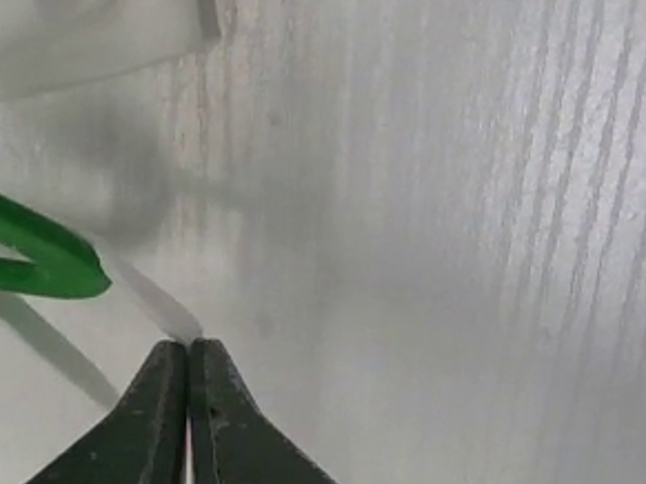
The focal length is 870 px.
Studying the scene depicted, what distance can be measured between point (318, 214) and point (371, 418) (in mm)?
47

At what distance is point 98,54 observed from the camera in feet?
0.540

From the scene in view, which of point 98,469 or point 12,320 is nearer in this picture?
point 98,469

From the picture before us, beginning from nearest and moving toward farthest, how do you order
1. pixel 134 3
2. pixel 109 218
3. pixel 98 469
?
1. pixel 98 469
2. pixel 134 3
3. pixel 109 218

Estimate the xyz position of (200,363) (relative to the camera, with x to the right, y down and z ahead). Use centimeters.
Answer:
(-1.8, 1.8, 12.8)

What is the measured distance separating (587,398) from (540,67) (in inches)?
2.68

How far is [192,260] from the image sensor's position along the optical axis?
18.3cm

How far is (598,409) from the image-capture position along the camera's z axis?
0.186 meters

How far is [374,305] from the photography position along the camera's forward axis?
7.21 inches

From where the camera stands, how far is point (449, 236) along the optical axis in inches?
7.00

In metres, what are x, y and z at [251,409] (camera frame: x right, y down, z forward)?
(-0.009, 0.021, 0.110)

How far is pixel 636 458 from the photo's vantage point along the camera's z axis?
0.188 meters

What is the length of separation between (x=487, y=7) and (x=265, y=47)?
42 mm

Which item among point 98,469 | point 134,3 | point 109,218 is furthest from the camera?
point 109,218

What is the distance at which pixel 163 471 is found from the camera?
9.0cm

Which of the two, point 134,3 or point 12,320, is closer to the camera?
point 134,3

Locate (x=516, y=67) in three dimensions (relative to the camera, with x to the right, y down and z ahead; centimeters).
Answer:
(3.5, -3.3, 16.8)

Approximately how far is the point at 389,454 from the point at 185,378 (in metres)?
0.082

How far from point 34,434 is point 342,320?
7.8 cm

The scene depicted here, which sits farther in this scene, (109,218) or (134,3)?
(109,218)

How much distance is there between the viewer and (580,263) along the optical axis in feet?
0.583

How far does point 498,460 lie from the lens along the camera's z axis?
19.1cm
